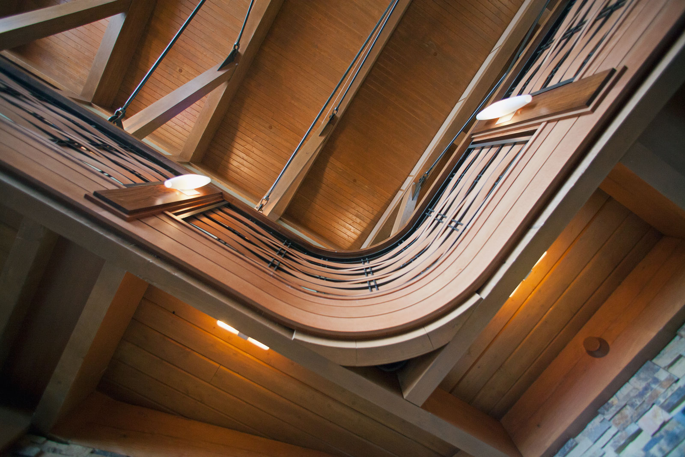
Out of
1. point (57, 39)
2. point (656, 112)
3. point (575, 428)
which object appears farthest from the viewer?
point (57, 39)

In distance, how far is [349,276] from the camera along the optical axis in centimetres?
275

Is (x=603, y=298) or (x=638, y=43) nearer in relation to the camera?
(x=638, y=43)

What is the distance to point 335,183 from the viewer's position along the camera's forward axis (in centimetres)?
550

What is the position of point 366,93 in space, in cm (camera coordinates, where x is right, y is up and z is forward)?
(37, 210, 513)

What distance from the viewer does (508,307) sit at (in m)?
2.16

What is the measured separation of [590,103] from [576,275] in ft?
3.59

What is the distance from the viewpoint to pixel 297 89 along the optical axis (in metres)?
5.17

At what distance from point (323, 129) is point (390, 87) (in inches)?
50.6

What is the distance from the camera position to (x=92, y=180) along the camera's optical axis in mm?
1824

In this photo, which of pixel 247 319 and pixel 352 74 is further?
pixel 352 74

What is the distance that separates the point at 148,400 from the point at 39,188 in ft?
5.65

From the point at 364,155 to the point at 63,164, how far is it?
413 cm

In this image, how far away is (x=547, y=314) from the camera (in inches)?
86.9

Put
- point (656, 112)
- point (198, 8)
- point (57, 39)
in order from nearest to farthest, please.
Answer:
point (656, 112) < point (198, 8) < point (57, 39)

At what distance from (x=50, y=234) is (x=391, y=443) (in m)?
2.59

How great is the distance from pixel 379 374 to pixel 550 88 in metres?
2.15

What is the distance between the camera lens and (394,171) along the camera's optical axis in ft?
17.8

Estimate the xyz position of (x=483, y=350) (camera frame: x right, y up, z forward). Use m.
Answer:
(0.95, -0.82, 2.22)

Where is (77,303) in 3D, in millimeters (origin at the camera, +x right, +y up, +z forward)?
(-1683, -476, 2098)

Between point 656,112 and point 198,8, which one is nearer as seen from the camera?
point 656,112

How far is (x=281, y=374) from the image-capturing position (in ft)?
7.43

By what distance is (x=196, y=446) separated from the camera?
7.42 feet
